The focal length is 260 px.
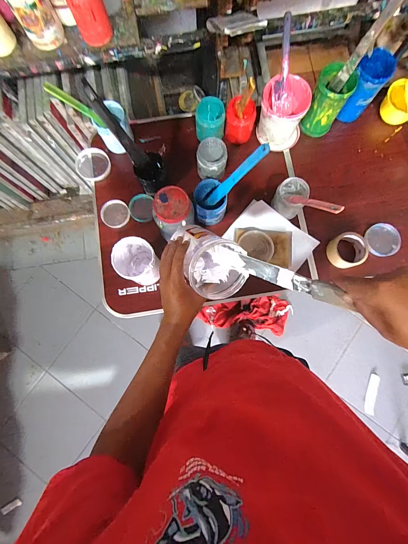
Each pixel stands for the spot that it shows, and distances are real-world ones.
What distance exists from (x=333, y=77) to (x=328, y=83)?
0.052ft

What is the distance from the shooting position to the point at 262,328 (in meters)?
1.360

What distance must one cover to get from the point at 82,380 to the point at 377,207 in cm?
154.4

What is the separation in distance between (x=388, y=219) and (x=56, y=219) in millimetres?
1450

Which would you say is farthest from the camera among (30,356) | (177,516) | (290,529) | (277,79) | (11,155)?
(30,356)

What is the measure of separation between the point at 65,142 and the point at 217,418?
3.540 feet

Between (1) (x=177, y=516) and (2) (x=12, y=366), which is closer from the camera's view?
(1) (x=177, y=516)

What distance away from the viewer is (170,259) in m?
0.419

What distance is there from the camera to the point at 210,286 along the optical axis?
0.455 meters

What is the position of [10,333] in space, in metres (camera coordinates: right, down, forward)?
(-1.032, 0.331, 1.365)

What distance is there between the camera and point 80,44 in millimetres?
744

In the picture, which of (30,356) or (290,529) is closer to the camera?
(290,529)

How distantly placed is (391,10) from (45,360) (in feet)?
5.856

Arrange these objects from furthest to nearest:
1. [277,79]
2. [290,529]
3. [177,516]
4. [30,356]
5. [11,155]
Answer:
[30,356]
[11,155]
[277,79]
[177,516]
[290,529]

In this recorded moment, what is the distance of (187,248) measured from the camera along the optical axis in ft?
1.371

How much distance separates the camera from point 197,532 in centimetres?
17.6

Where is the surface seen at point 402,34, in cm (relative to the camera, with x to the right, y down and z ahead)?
(95.9, -114.8, 123.7)

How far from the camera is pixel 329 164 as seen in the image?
77.2 cm

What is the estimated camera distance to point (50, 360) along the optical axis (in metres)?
1.333

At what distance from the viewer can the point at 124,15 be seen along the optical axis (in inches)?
29.26

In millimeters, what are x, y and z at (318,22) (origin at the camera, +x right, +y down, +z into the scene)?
(345, -754, 771)

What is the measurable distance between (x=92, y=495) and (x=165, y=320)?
24.1 cm
